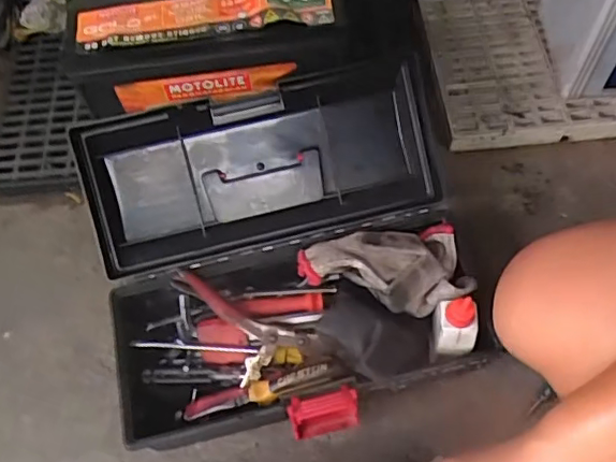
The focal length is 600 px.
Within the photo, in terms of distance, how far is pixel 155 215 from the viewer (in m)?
0.676

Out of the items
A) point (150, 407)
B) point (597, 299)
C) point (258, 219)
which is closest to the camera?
point (597, 299)

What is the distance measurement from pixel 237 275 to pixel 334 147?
182mm

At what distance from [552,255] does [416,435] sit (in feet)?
0.901

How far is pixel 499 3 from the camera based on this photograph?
86.3cm

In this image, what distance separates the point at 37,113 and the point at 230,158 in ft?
1.154

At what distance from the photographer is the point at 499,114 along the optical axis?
30.97 inches

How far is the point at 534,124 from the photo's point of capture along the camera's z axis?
0.777 metres

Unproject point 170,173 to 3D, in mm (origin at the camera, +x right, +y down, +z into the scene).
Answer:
(-158, -66, 687)

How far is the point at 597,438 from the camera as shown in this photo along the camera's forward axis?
0.375 meters

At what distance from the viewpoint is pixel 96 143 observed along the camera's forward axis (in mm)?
657

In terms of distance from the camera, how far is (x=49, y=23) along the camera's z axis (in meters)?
0.898

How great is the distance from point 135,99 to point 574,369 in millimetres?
517

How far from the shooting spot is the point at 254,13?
0.628 metres

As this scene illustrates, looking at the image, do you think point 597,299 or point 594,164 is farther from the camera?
point 594,164

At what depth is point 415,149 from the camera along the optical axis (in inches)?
27.79

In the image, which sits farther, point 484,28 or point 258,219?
point 484,28

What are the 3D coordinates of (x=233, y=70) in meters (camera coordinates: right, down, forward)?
(-0.081, -0.175, 0.654)

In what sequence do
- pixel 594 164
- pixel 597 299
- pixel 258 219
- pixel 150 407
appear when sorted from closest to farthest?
pixel 597 299
pixel 150 407
pixel 258 219
pixel 594 164

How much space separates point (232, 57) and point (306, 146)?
0.428 feet

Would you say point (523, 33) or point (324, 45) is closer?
point (324, 45)

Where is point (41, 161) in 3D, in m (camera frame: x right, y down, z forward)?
(-0.363, -0.094, 0.814)

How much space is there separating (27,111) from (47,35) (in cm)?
13.6
